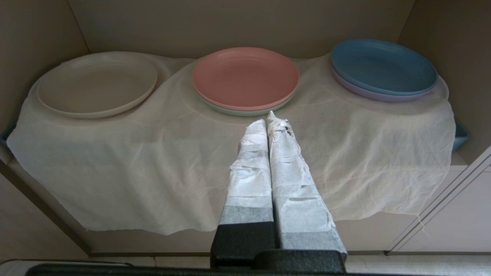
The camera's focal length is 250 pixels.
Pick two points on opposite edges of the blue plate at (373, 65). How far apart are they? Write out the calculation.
Real size ≈ 19.5 cm
Endpoints: (331, 57), (436, 78)
Apparent size = sqrt((436 - 331)^2 + (78 - 57)^2) = 107 px
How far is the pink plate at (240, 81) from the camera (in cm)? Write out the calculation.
Real size ≈ 18.6 cm
Endpoints: (192, 81), (298, 81)
Apparent size = 298 - 192 = 106 px
Depth = focal length * real size / apparent size = 250 * 18.6 / 106 = 43.9 cm
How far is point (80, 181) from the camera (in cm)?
43.7
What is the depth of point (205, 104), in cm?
42.1
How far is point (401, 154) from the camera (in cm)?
42.5
